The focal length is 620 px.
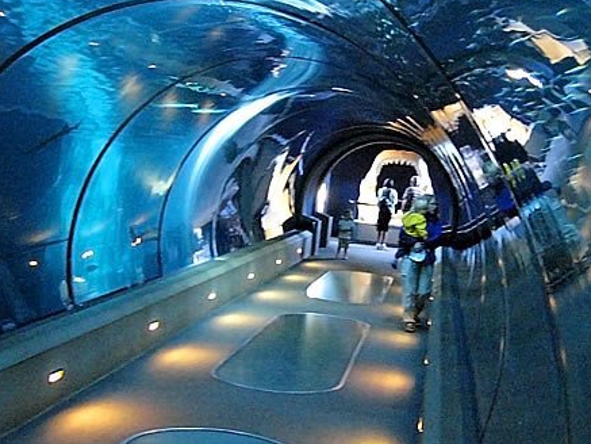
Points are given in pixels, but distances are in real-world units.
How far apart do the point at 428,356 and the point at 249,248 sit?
6.59 metres

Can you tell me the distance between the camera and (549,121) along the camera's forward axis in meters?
4.05

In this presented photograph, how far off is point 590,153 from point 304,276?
1218 centimetres

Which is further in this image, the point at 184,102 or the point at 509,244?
the point at 184,102

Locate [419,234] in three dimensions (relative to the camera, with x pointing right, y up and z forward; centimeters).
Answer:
(214, -22, 1040)

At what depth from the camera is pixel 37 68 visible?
6.22 meters

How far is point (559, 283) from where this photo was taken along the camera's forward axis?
353 cm

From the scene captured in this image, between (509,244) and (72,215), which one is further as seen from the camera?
(72,215)

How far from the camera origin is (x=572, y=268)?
329cm

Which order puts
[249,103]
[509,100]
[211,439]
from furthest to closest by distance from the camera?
[249,103]
[211,439]
[509,100]

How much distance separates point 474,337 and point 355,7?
4.75 metres

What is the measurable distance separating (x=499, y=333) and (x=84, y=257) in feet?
18.3

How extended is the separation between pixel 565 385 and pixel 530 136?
247 centimetres

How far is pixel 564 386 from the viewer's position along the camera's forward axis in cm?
281

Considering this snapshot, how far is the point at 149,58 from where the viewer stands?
284 inches

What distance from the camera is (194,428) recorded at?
5.92m

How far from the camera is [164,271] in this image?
35.4 ft

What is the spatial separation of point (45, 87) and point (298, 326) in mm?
5296

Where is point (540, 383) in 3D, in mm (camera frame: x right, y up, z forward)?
(1408, -930, 3398)

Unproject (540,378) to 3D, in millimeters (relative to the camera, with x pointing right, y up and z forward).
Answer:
(1421, -907, 3429)

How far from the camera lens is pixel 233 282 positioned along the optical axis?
38.5 feet

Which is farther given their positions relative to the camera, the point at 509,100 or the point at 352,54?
the point at 352,54

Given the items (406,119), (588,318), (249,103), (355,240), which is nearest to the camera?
(588,318)
